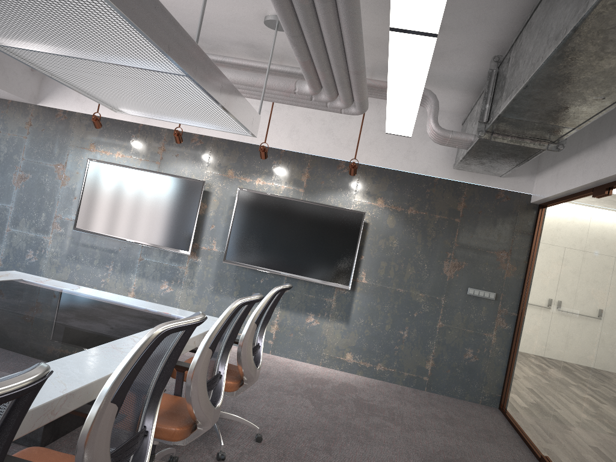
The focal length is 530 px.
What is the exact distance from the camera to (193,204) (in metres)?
6.71

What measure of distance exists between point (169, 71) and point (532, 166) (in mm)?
4695

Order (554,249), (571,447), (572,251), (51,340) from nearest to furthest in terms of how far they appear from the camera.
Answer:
(51,340) < (571,447) < (572,251) < (554,249)

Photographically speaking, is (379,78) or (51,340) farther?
(379,78)

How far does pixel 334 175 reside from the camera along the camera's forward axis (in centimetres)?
661

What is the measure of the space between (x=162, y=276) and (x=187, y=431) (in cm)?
436

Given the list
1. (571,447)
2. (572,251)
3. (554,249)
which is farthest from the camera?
(554,249)

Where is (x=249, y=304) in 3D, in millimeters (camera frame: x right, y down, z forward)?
(-322, 409, 2963)

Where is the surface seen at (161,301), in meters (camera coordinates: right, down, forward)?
(-1.88, 0.90, 6.85)

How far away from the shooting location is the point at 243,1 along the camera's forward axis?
14.7 ft

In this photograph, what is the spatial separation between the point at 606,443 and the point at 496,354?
8.82 ft

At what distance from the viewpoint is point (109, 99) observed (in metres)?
4.48

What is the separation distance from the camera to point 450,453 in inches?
173

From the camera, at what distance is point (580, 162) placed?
191 inches

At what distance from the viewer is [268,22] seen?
15.5 feet

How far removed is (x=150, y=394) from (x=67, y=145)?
5.95 m

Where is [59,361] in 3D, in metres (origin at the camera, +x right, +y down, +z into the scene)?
(-1.10, 0.58, 2.37)

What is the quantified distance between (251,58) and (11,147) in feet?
12.1

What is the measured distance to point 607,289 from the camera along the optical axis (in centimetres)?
403

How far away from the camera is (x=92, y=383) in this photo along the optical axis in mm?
2191

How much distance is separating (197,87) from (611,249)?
330 centimetres

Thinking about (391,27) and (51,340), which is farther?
(51,340)
